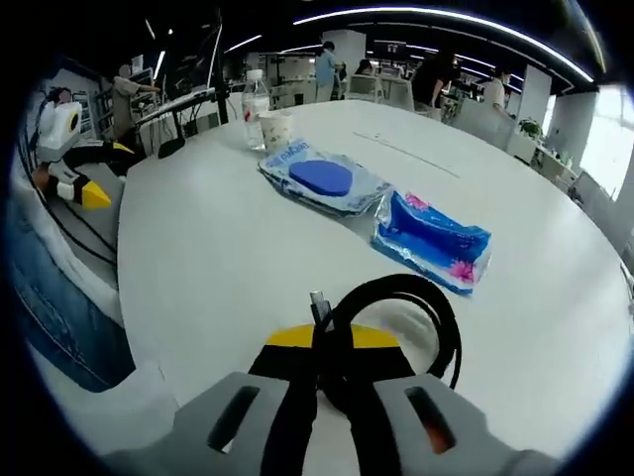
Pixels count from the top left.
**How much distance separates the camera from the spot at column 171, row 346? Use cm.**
Roughly 12.5 cm.

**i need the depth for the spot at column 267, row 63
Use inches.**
Roughly 152.1 in.

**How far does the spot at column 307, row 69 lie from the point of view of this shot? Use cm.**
Roughly 416.2 cm.

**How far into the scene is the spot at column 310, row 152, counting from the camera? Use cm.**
Roughly 36.2 cm.

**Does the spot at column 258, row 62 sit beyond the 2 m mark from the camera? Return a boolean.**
True

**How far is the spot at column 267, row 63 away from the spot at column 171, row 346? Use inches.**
Roughly 231.5 in.

